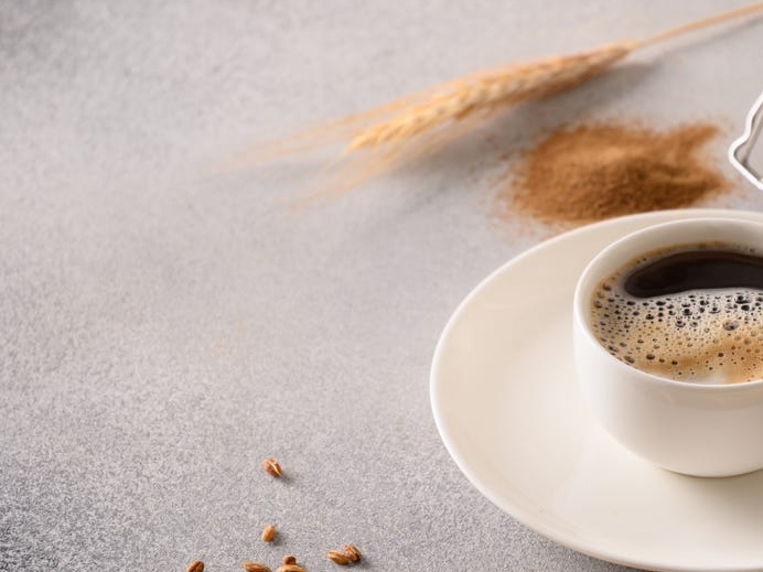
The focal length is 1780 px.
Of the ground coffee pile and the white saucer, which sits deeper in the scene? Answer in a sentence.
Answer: For the ground coffee pile versus the white saucer, the deeper object is the ground coffee pile.
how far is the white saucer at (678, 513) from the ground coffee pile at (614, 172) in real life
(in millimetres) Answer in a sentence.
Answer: As the crow flies, the ground coffee pile at (614, 172) to the white saucer at (678, 513) is 168mm.
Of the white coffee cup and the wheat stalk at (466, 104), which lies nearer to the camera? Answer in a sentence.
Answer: From the camera's viewpoint, the closer of the white coffee cup and the wheat stalk at (466, 104) is the white coffee cup.
